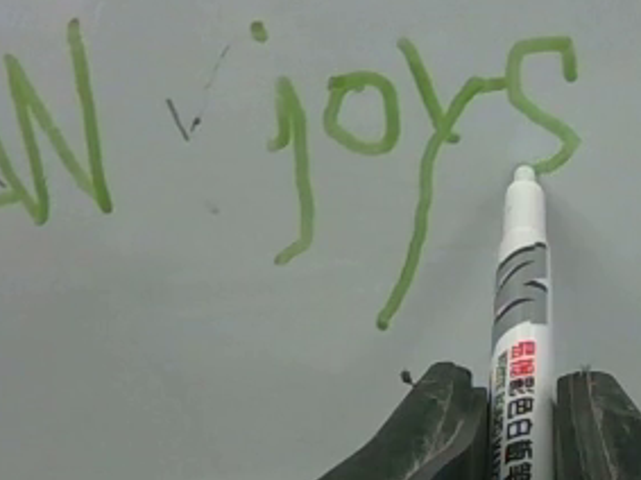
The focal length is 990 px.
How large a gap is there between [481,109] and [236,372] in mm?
93

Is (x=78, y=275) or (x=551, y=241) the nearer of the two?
(x=551, y=241)

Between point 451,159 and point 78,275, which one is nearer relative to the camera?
point 451,159

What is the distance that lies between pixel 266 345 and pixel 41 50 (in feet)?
0.269

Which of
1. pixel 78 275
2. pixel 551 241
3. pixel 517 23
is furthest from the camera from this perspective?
pixel 78 275

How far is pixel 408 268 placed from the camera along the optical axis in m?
0.227

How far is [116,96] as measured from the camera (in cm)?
21.9

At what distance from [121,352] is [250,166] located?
0.064m

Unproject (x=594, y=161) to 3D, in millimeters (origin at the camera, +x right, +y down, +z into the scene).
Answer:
(58, -17, 204)

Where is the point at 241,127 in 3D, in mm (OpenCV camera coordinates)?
(-15, -24, 217)

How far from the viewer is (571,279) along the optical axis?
21.9 cm

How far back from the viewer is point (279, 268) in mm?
234

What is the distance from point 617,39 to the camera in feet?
0.621

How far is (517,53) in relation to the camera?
196mm

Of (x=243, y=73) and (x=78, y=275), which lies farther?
(x=78, y=275)

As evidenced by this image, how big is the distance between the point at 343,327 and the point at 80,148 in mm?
70

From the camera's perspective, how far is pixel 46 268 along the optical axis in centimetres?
24.6

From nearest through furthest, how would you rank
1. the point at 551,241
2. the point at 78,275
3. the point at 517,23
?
1. the point at 517,23
2. the point at 551,241
3. the point at 78,275

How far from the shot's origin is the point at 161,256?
238mm

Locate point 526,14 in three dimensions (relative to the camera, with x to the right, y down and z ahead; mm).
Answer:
(41, -45, 191)

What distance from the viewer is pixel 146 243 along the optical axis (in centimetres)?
23.7

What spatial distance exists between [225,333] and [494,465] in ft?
0.439

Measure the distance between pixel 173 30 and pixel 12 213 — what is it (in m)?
0.061
